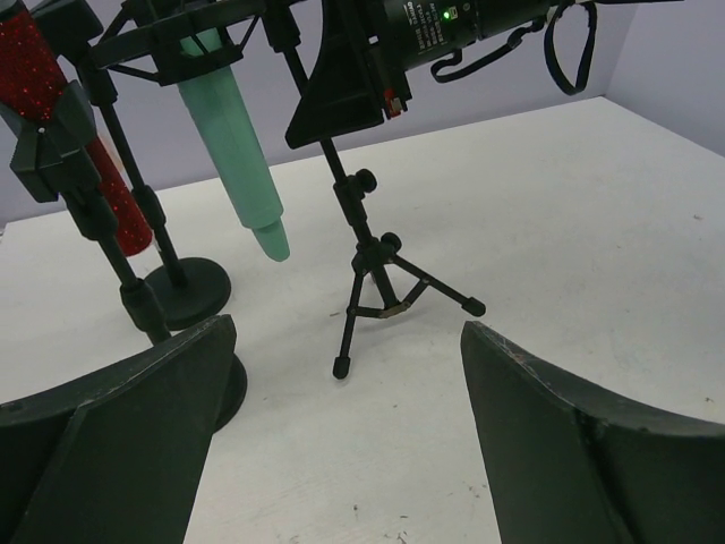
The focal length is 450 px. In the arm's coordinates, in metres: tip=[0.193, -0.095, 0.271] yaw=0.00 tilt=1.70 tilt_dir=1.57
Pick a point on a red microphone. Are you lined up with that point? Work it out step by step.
Red microphone: pixel (32, 70)
Spot straight below the gripper: below the image
Error right in the image ≈ -0.178 m
Error up in the image ≈ 0.156 m
Image right, in the arm's axes = (cos(yaw), sin(yaw)) = (cos(0.00), sin(0.00)) = (1.000, 0.000)
Image up, in the arm's axes = (-sin(yaw), cos(yaw)) = (0.000, 1.000)
Move = error right * image right + error up * image up = -0.178 * (1.000, 0.000) + 0.156 * (0.000, 1.000) = (-0.178, 0.156) m
New position = tip + move = (0.193, -0.095) + (-0.178, 0.156) = (0.015, 0.061) m
Distance to move = sqrt((-0.178)^2 + 0.156^2) = 0.237 m
Lined up (within 0.02 m)? 0.237 >= 0.02, so no
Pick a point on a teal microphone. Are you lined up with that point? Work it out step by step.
Teal microphone: pixel (236, 145)
Spot straight below the gripper: below the image
Error right in the image ≈ -0.076 m
Error up in the image ≈ 0.164 m
Image right, in the arm's axes = (cos(yaw), sin(yaw)) = (cos(0.00), sin(0.00)) = (1.000, 0.000)
Image up, in the arm's axes = (-sin(yaw), cos(yaw)) = (0.000, 1.000)
Move = error right * image right + error up * image up = -0.076 * (1.000, 0.000) + 0.164 * (0.000, 1.000) = (-0.076, 0.164) m
New position = tip + move = (0.193, -0.095) + (-0.076, 0.164) = (0.117, 0.069) m
Distance to move = sqrt((-0.076)^2 + 0.164^2) = 0.181 m
Lined up (within 0.02 m)? 0.181 >= 0.02, so no
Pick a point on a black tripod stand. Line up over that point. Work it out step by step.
Black tripod stand: pixel (365, 255)
Spot straight below the gripper: below the image
Error right in the image ≈ 0.003 m
Error up in the image ≈ 0.217 m
Image right, in the arm's axes = (cos(yaw), sin(yaw)) = (cos(0.00), sin(0.00)) = (1.000, 0.000)
Image up, in the arm's axes = (-sin(yaw), cos(yaw)) = (0.000, 1.000)
Move = error right * image right + error up * image up = 0.003 * (1.000, 0.000) + 0.217 * (0.000, 1.000) = (0.003, 0.217) m
New position = tip + move = (0.193, -0.095) + (0.003, 0.217) = (0.196, 0.122) m
Distance to move = sqrt(0.003^2 + 0.217^2) = 0.217 m
Lined up before moving (within 0.02 m)? 0.217 >= 0.02, so no
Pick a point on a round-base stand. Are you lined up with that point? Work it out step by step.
Round-base stand: pixel (188, 290)
Spot straight below the gripper: below the image
Error right in the image ≈ -0.204 m
Error up in the image ≈ 0.266 m
Image right, in the arm's axes = (cos(yaw), sin(yaw)) = (cos(0.00), sin(0.00)) = (1.000, 0.000)
Image up, in the arm's axes = (-sin(yaw), cos(yaw)) = (0.000, 1.000)
Move = error right * image right + error up * image up = -0.204 * (1.000, 0.000) + 0.266 * (0.000, 1.000) = (-0.204, 0.266) m
New position = tip + move = (0.193, -0.095) + (-0.204, 0.266) = (-0.011, 0.171) m
Distance to move = sqrt((-0.204)^2 + 0.266^2) = 0.335 m
Lined up (within 0.02 m)? 0.335 >= 0.02, so no
